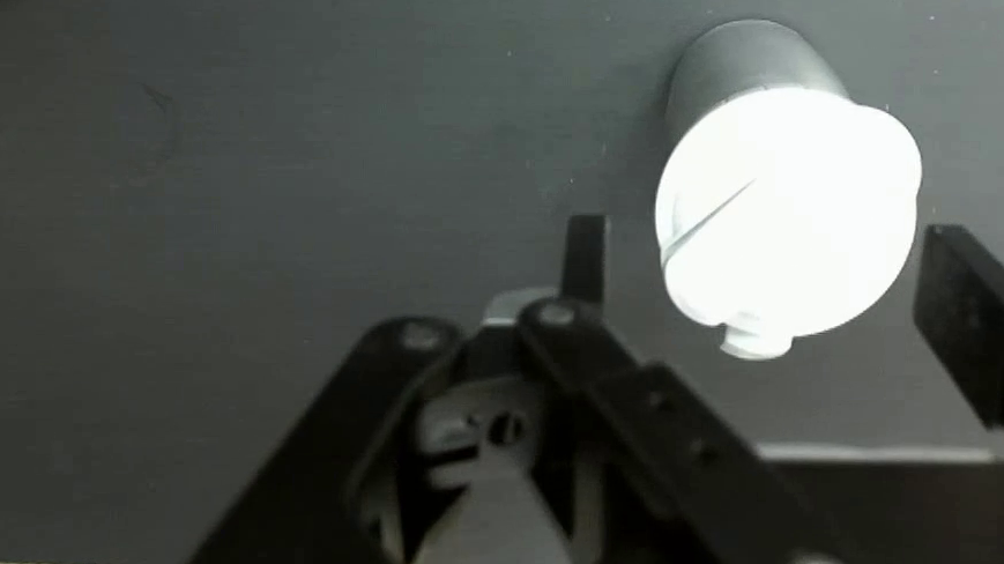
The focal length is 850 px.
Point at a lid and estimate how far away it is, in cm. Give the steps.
Position in the image: (794, 203)
Endpoints: (656, 223), (915, 223)
Size in pixels = 915 - 656 = 259 px
True size ≈ 9.0 cm
Distance from the camera = focal length × true size / size in pixels = 850 × 9.0 / 259 = 29.5 cm
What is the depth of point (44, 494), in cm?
65.3
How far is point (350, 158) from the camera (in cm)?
55.4
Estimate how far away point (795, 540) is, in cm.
7.3
